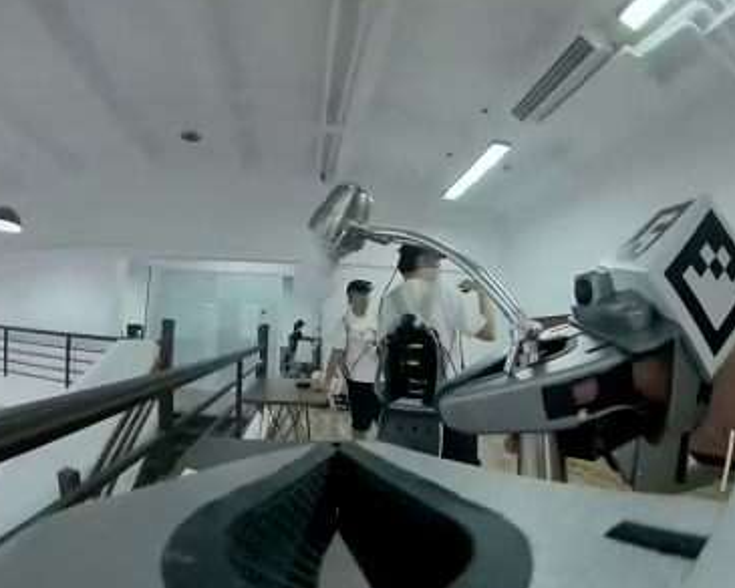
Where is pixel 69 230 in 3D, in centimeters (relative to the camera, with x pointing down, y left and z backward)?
(-104.8, 470.0, -345.2)

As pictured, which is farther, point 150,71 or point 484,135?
point 484,135

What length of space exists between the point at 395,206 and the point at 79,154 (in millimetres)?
4833

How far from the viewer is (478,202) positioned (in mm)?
4850

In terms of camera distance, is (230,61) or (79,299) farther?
(79,299)

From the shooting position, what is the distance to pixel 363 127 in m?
3.283

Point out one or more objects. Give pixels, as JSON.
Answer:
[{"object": "lamp", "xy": [337, 214]}]

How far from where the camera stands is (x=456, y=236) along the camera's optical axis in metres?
4.661

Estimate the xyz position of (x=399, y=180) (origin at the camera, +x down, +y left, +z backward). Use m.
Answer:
(-1.726, -0.510, -4.478)

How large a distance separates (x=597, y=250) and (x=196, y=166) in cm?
544.9

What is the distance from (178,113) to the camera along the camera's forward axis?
2.804m

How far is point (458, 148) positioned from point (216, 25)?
2917 millimetres

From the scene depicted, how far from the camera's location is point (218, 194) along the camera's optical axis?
403.3 cm

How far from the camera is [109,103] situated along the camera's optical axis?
2.365 meters

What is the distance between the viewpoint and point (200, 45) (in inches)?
77.44

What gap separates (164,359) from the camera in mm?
3528

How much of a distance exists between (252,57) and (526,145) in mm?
3145

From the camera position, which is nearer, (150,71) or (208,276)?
(150,71)
